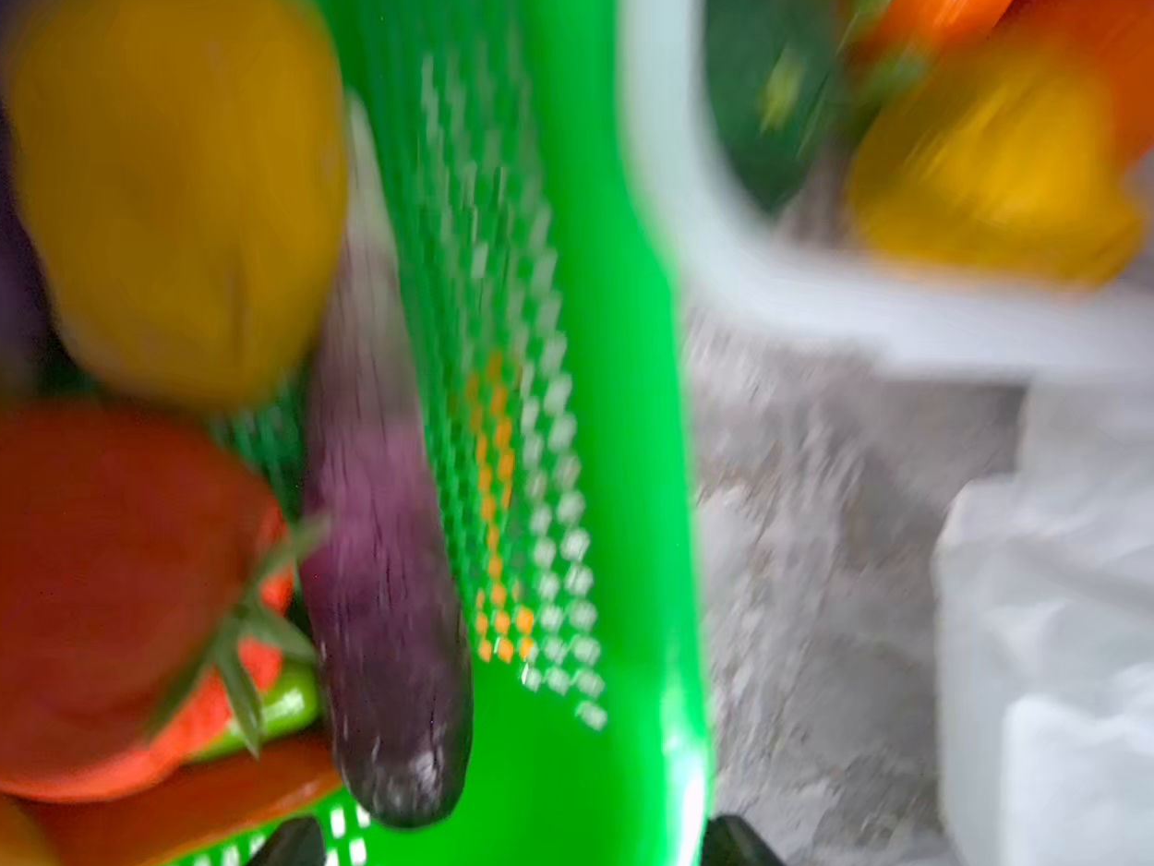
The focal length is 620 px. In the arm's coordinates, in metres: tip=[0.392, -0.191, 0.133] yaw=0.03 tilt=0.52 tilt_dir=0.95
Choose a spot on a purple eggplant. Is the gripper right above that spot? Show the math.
Purple eggplant: pixel (387, 607)
Spot straight below the gripper: (425, 704)
Offset right in the picture ~ -0.008 m
Offset up in the picture ~ 0.022 m
Picture right, in the arm's axes = (cos(yaw), sin(yaw)) = (cos(0.03), sin(0.03)) = (1.000, 0.030)
Picture up, in the arm's axes = (-sin(yaw), cos(yaw)) = (-0.030, 1.000)
Move = offset right * picture right + offset up * picture up = -0.008 * (1.000, 0.030) + 0.022 * (-0.030, 1.000) = (-0.009, 0.022) m
Goal = tip + move = (0.392, -0.191) + (-0.009, 0.022) = (0.383, -0.169) m
Length of the move = sqrt((-0.009)**2 + 0.022**2) = 0.024 m
Lined up (within 0.02 m)? 0.024 >= 0.02, so no
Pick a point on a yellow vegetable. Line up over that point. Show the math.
Yellow vegetable: pixel (174, 174)
Spot straight below the gripper: (425, 704)
Offset right in the picture ~ -0.049 m
Offset up in the picture ~ 0.104 m
Picture right, in the arm's axes = (cos(yaw), sin(yaw)) = (cos(0.03), sin(0.03)) = (1.000, 0.030)
Picture up, in the arm's axes = (-sin(yaw), cos(yaw)) = (-0.030, 1.000)
Move = offset right * picture right + offset up * picture up = -0.049 * (1.000, 0.030) + 0.104 * (-0.030, 1.000) = (-0.052, 0.103) m
Goal = tip + move = (0.392, -0.191) + (-0.052, 0.103) = (0.340, -0.088) m
Length of the move = sqrt((-0.052)**2 + 0.103**2) = 0.115 m
Lined up to begin with (within 0.02 m)? 0.115 >= 0.02, so no
